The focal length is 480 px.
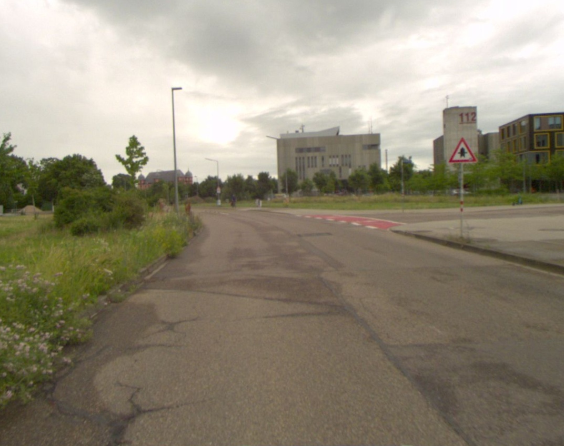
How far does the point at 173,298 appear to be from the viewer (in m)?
8.14

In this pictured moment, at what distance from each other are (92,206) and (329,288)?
16.6 metres

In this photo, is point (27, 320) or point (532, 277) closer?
point (27, 320)

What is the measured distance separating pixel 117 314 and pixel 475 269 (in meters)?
7.67

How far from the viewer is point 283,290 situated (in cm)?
899

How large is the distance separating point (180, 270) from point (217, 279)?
5.98ft

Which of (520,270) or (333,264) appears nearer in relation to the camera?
(520,270)

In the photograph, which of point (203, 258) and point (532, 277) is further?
point (203, 258)

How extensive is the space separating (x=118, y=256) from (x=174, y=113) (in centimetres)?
1953

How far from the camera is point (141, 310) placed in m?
7.36

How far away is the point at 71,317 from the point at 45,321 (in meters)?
0.50

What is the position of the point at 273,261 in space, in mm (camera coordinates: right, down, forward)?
(-322, 1062, 13199)

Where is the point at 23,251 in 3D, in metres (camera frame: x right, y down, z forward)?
(-8.26, 0.91, 14.58)

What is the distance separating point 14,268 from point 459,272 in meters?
9.79

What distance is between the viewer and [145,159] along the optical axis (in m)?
29.0

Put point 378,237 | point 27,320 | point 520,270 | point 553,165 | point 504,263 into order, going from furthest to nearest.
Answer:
1. point 553,165
2. point 378,237
3. point 504,263
4. point 520,270
5. point 27,320

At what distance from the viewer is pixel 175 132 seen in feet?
90.3

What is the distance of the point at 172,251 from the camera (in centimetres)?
1353

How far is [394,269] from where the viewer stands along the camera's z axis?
36.9 ft

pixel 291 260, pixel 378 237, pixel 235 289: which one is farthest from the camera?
pixel 378 237

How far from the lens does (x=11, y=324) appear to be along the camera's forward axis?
4.62 m

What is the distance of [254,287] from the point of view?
354 inches

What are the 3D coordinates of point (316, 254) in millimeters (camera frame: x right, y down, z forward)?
(933, 935, 14546)
